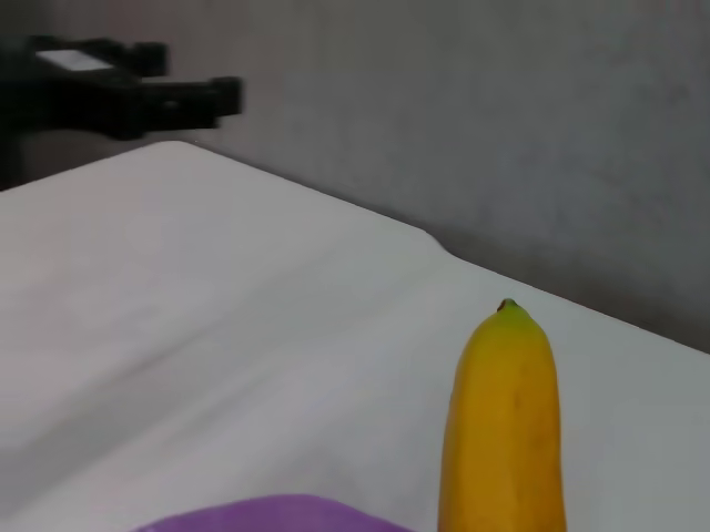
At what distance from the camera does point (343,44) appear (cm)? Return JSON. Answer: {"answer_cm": 65.2}
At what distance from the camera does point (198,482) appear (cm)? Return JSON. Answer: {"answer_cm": 39.3}
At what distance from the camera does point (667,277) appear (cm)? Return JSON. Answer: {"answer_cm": 52.6}
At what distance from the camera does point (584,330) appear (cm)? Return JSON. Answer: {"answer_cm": 52.9}
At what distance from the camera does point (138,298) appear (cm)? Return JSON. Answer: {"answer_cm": 55.8}
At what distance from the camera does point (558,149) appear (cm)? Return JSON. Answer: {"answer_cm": 54.2}
